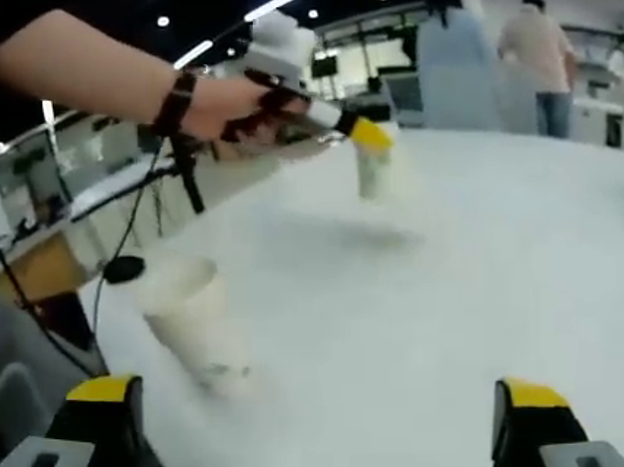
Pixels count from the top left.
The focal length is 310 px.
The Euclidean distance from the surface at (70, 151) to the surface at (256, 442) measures 6377 millimeters.
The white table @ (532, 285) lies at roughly 273 millimeters from the camera.
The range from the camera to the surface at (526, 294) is 265 millimeters.
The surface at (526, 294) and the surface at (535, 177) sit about 404 millimeters from each other.
